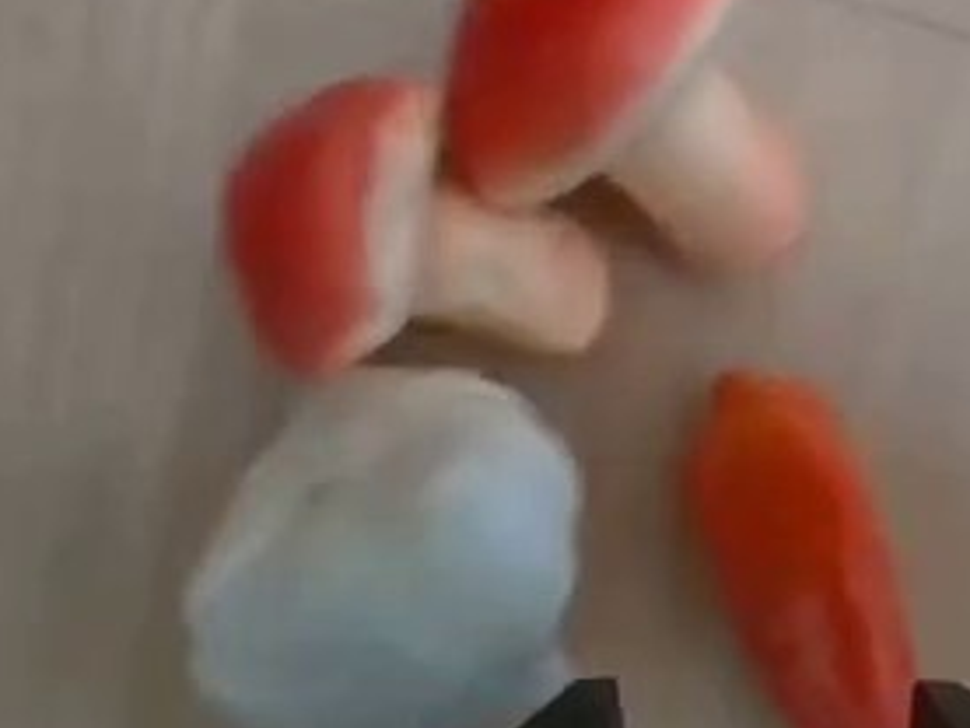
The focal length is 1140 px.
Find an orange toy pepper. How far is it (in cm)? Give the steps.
Location: (782, 519)
Endpoints: (748, 647), (898, 587)
Size in pixels = √((898 − 748)² + (647 − 587)²) = 162 px
True size ≈ 1.6 cm
Depth = focal length × true size ÷ size in pixels = 1140 × 1.6 ÷ 162 = 11.3 cm
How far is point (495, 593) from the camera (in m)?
0.089
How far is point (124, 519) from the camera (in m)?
0.110
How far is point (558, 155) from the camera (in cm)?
8.7
